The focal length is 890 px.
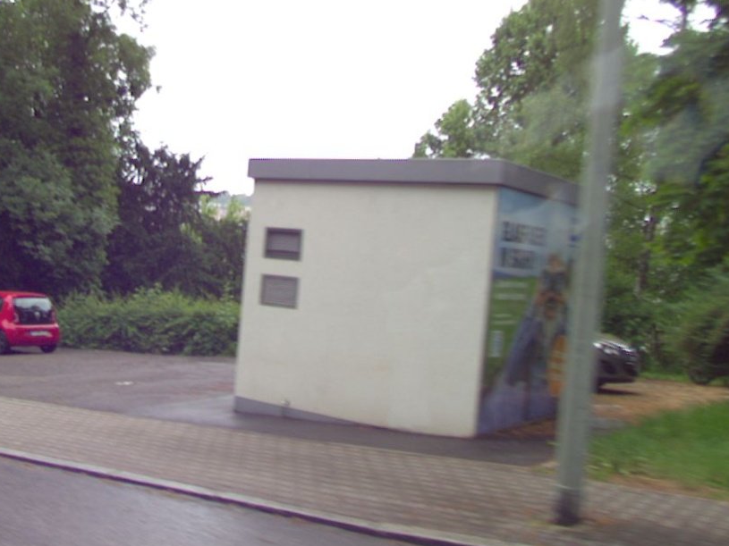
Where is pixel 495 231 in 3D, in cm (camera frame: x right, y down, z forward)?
(124, -41, 940)

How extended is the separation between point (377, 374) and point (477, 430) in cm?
120

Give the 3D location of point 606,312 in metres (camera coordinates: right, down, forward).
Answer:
(1.51, 0.25, 6.29)

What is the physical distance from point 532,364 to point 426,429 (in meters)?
1.62

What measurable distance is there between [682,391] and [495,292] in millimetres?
9001

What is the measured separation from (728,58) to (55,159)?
21.4 metres

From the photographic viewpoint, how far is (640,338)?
20.9 m

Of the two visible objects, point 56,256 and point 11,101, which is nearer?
point 11,101

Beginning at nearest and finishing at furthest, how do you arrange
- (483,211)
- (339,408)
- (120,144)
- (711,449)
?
1. (711,449)
2. (483,211)
3. (339,408)
4. (120,144)

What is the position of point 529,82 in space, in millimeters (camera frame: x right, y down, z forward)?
(7133, -8391, 43147)

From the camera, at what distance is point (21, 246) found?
2872cm

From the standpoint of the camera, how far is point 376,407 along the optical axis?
997cm

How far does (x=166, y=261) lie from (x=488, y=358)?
88.1 ft

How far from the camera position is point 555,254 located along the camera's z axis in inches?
425

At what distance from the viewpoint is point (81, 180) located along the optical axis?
1156 inches

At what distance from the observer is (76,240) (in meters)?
28.9

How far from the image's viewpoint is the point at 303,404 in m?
10.4

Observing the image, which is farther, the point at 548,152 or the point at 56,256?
the point at 56,256

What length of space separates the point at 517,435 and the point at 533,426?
67cm

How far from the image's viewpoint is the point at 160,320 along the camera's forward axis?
22738 mm

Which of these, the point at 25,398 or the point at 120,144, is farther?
the point at 120,144

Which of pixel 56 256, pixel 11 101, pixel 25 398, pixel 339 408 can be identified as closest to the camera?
pixel 339 408

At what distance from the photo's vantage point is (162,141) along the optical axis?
116ft
